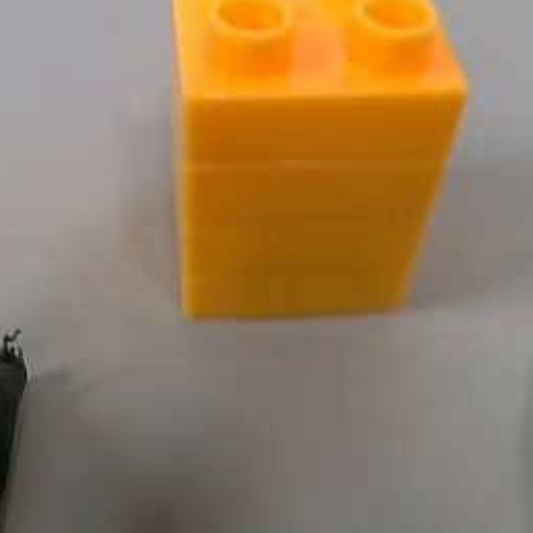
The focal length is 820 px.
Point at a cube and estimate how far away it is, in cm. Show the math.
Pixel: (313, 138)
Endpoints: (179, 122), (459, 114)
Size in the image = sqrt((459 - 179)^2 + (122 - 114)^2) = 280 px
Real size: about 3.0 cm
Distance = focal length * real size / size in the image = 820 * 3.0 / 280 = 8.8 cm
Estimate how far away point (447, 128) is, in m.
0.088
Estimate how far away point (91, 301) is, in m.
0.111
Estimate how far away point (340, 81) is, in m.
0.085
